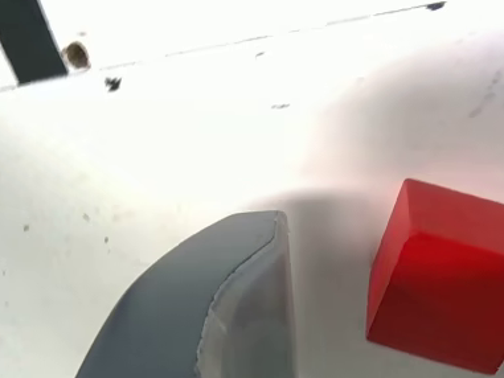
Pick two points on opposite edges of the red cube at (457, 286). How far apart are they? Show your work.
Real span ~ 5.3 cm
Edge pixels: (436, 361), (484, 198)
Span in the image = sqrt((484 - 436)**2 + (361 - 198)**2) = 170 px
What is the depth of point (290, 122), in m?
0.165
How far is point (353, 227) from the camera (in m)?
0.179
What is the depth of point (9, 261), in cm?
21.4
